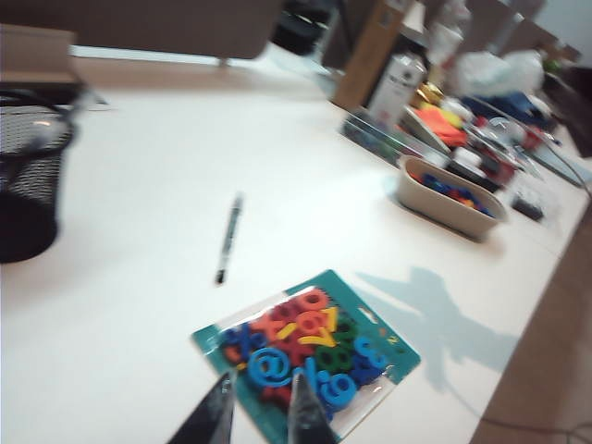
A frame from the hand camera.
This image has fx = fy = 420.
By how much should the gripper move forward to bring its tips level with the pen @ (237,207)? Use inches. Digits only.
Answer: 14.4
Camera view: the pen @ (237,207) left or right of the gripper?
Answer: left
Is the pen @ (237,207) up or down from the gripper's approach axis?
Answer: down
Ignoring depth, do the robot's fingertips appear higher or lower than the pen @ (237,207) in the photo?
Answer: lower
